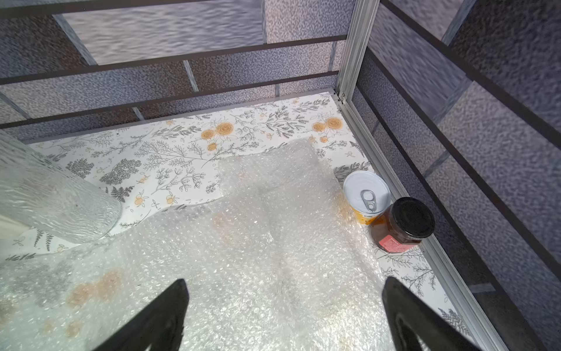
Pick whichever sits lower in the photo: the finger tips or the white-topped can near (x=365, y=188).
the finger tips
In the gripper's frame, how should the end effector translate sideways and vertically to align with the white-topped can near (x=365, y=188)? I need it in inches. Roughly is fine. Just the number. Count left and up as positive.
(-5, -3)
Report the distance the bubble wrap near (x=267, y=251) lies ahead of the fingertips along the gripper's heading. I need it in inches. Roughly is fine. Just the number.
6
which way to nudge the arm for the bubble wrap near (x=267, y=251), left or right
left
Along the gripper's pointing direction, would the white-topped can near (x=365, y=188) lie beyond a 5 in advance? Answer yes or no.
yes
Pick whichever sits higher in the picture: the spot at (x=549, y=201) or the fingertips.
the spot at (x=549, y=201)
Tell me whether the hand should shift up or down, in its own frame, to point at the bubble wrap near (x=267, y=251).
down
